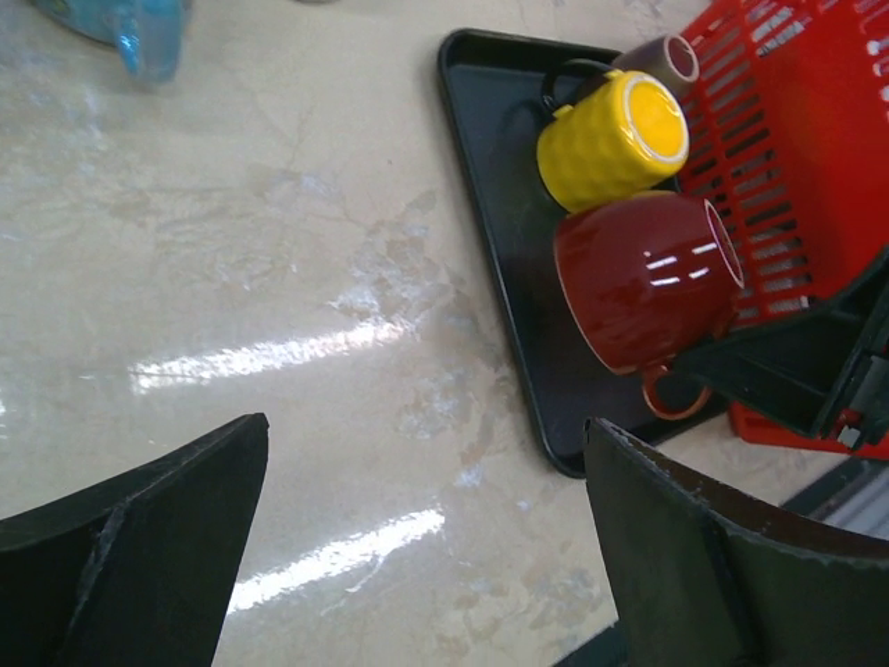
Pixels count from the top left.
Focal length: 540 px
**On which side of the yellow mug at column 614, row 132, right or left as the camera sees it, should a brace go so it doesn't tip when the gripper pushes it sideways?**
right

**To close the horizontal gap between the brown cup at column 666, row 59 and the gripper by moving only the gripper, should it be shifted left or right?**
right

**Which gripper side, right or left, should face away from the yellow mug at column 614, row 132 for a sideways push, as the camera sees it?**
left

**If the robot turned its wrist camera as little as possible so that the red basket at column 792, row 113 just slipped out of view, would it turn left or right?**
left

